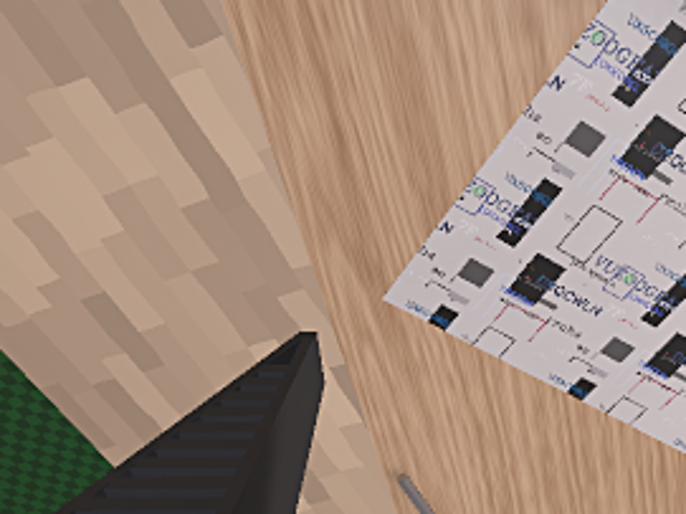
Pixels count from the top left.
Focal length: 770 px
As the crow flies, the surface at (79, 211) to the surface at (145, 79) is 77 mm.
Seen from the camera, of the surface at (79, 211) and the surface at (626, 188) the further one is the surface at (79, 211).
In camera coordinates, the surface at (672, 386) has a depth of 377 mm.
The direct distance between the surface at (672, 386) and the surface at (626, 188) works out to 123 mm.
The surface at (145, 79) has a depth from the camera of 333 mm.
